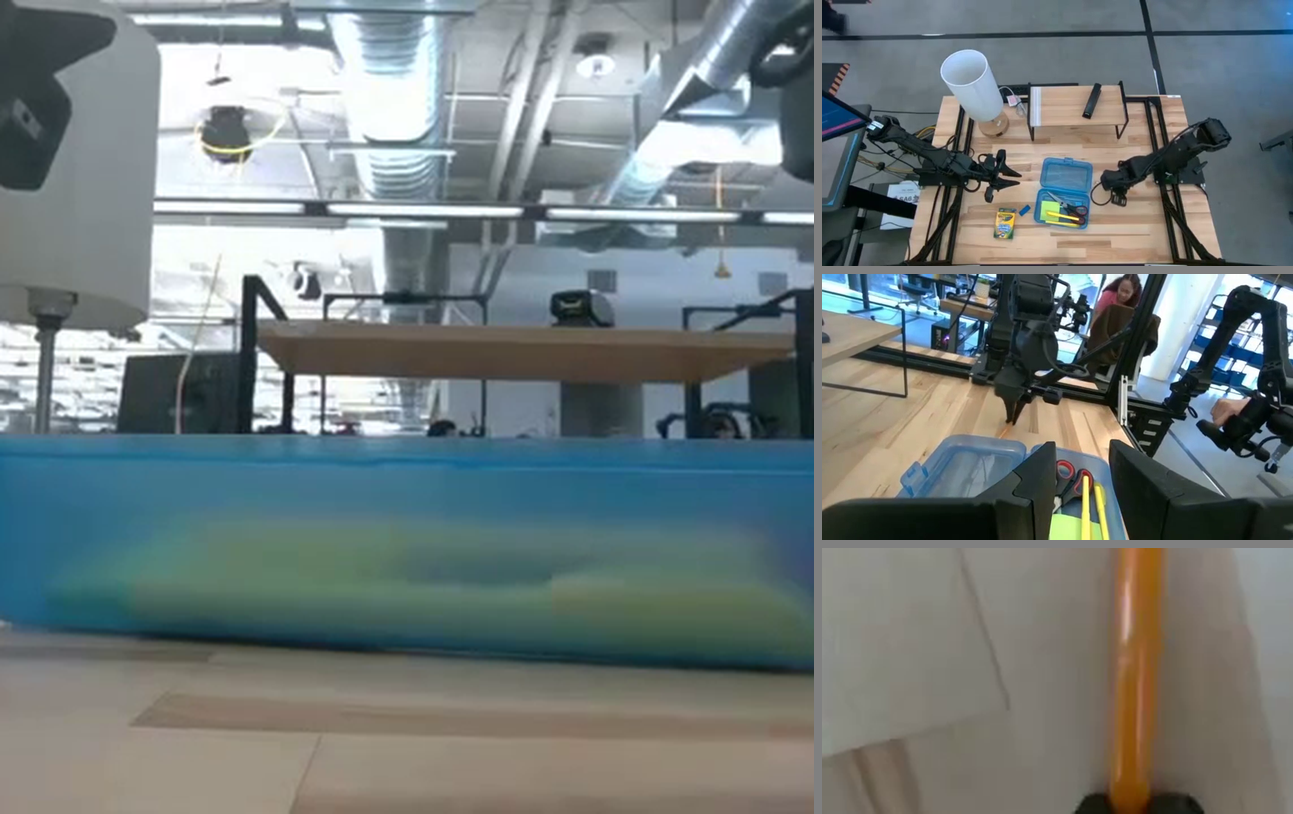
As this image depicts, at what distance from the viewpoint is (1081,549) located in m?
0.085

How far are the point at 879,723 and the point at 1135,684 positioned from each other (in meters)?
0.040

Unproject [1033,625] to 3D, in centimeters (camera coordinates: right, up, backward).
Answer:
(-0.4, 0.8, -8.7)

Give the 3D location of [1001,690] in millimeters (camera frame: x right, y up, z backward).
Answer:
(-9, -2, -88)

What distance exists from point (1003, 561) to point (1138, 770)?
38 millimetres

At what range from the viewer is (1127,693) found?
8.8 cm

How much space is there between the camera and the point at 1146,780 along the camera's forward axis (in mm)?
91

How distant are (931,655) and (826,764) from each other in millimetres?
24

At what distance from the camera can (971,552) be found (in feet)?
0.276

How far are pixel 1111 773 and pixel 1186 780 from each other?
0.013 metres

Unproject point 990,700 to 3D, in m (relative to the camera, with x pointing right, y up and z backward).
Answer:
(-0.010, -0.003, -0.088)

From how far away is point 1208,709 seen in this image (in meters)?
0.090

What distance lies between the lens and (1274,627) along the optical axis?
0.088 m

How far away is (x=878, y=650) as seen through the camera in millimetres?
86

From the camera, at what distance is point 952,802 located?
0.300ft

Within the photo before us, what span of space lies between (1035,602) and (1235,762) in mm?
41

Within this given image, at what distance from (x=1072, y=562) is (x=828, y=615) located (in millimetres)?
36

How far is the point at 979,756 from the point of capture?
90 mm
